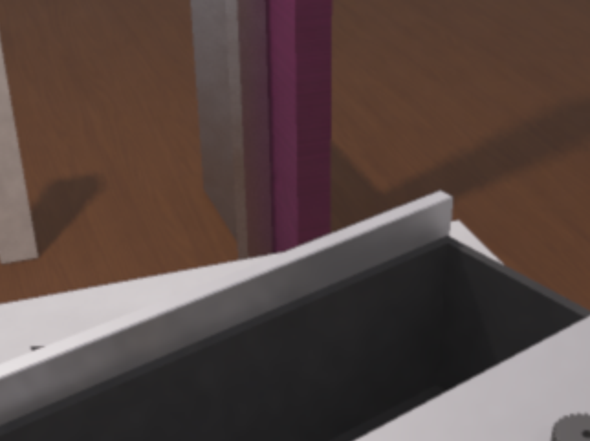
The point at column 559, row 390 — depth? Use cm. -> 50.7 centimetres
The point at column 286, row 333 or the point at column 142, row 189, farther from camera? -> the point at column 142, row 189
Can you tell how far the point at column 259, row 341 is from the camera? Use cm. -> 64.8 centimetres
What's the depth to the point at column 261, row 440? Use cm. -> 68.4 centimetres
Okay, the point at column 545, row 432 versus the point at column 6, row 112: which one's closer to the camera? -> the point at column 545, row 432
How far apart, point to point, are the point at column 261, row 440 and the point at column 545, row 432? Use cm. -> 25.2 centimetres
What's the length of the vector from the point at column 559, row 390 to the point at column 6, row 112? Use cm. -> 187.9 centimetres
